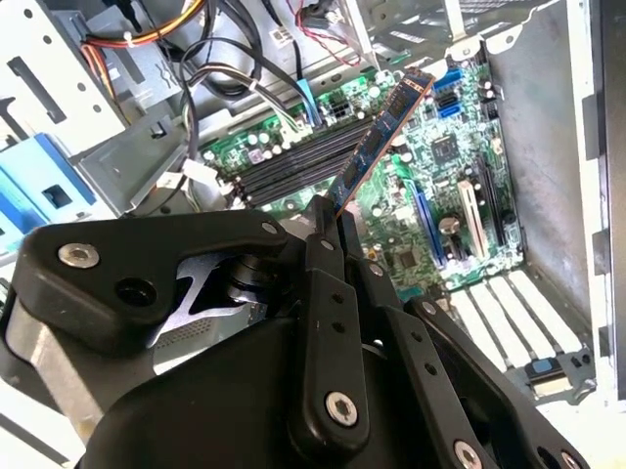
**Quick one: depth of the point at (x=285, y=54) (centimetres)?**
approx. 30.5 cm

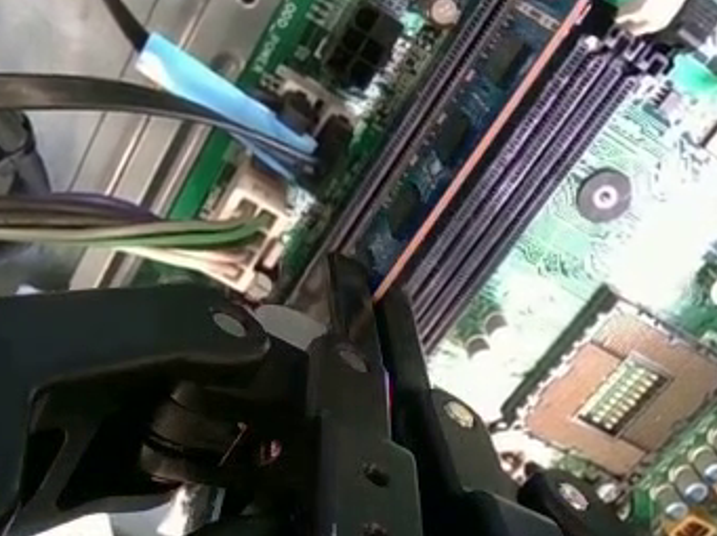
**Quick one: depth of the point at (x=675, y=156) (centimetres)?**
approx. 18.3 cm

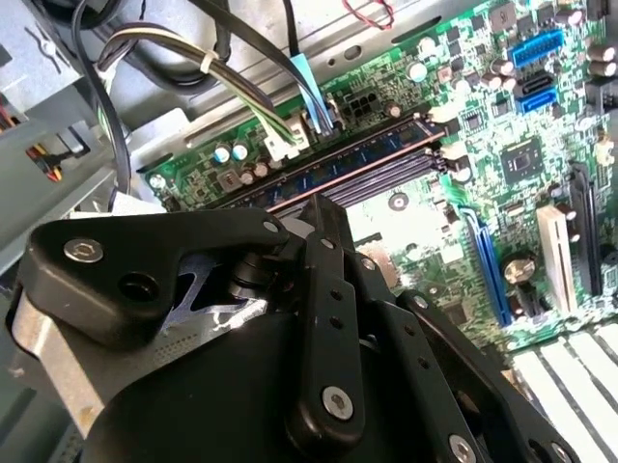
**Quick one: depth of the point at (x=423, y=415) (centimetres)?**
approx. 6.7 cm

